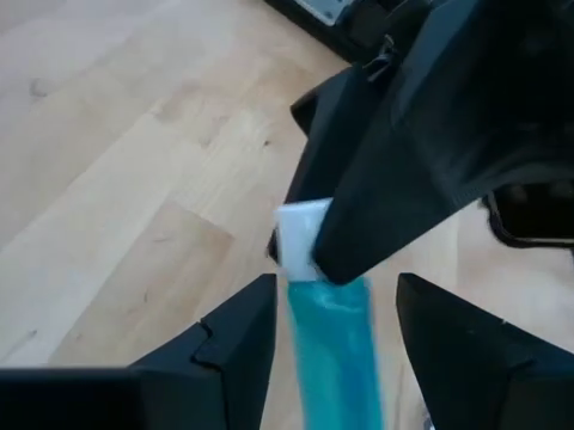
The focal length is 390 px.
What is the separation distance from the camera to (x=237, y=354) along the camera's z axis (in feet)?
0.215

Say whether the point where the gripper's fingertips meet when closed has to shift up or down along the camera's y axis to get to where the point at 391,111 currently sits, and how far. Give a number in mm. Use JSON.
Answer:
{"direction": "up", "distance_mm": 45}

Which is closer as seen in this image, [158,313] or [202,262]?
[158,313]

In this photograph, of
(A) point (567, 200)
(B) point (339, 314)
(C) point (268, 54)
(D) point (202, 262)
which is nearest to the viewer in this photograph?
(B) point (339, 314)

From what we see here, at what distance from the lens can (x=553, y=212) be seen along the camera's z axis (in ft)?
0.486

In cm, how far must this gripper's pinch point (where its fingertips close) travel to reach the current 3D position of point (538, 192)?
10.2

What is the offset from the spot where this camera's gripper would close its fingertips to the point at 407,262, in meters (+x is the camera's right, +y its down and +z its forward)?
(0.084, 0.018, 0.202)

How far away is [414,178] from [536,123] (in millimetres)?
38

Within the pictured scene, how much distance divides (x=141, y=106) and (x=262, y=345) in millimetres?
229

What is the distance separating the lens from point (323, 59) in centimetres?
41.4

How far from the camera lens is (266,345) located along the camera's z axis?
3.43 inches

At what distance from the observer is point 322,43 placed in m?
0.430

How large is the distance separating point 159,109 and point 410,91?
222 millimetres

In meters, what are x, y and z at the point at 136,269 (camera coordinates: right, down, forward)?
(-0.080, 0.029, 0.209)

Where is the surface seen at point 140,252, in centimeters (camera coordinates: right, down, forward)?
(-8.0, 2.1, 21.5)

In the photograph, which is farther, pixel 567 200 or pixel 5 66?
pixel 5 66

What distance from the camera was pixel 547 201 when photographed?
0.490 feet

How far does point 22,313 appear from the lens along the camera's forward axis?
176mm

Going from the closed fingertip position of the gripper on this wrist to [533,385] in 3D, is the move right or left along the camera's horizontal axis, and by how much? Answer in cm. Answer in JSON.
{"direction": "right", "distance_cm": 2.0}

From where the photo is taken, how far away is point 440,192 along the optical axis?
0.093m

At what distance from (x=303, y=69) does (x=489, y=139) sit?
1.033 ft

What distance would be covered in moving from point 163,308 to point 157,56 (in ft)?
0.647

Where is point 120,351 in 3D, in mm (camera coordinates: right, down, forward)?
(-79, 65, 185)

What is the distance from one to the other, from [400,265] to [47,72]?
0.279m

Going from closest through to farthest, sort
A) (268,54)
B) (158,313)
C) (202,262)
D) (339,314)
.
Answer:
(339,314) → (158,313) → (202,262) → (268,54)

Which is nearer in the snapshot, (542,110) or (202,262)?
(542,110)

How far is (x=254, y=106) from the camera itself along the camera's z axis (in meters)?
0.321
